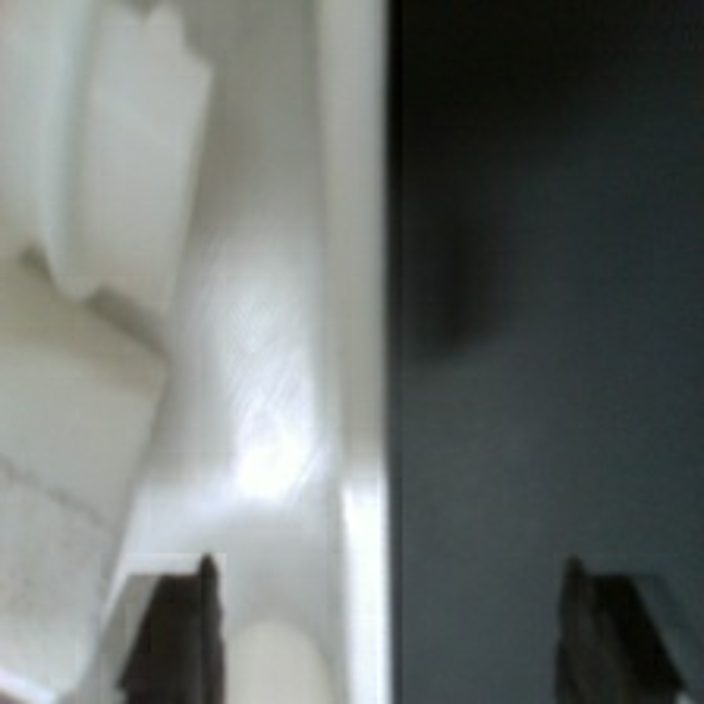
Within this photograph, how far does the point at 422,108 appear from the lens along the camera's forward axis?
0.098 meters

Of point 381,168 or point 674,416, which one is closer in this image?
point 381,168

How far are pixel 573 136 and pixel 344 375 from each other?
55mm

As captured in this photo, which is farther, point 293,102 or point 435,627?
point 435,627

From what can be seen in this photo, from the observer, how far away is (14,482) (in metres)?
0.066

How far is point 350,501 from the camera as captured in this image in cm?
11.2

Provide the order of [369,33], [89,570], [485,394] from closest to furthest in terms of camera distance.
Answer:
[89,570] < [369,33] < [485,394]

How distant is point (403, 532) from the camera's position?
11.9cm

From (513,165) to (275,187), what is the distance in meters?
0.049

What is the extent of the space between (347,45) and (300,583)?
6.7cm

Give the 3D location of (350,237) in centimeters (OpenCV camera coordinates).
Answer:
(-0.1, -1.2, 9.9)

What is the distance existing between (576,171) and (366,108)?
1.83 inches

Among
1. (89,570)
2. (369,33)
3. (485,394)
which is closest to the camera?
(89,570)

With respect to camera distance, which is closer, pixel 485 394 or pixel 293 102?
pixel 293 102

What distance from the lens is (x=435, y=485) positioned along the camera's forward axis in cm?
11.8

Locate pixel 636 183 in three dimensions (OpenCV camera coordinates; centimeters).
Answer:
(6.1, -2.0, 10.8)

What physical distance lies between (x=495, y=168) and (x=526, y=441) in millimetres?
39

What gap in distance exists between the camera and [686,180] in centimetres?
11.0

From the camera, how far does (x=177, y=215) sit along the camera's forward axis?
68 mm

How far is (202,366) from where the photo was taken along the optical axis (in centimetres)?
9.9

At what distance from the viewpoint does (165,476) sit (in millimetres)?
103

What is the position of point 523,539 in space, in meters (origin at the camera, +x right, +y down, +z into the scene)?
(0.042, 0.027, 0.125)
